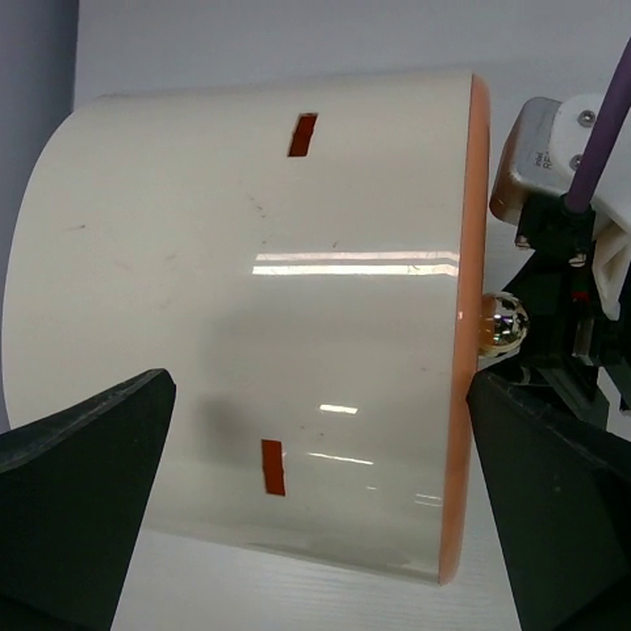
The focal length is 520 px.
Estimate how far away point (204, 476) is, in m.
0.172
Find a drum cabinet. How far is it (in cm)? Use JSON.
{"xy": [239, 301], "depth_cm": 16.3}
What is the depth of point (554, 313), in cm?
20.4
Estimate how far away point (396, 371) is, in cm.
15.1
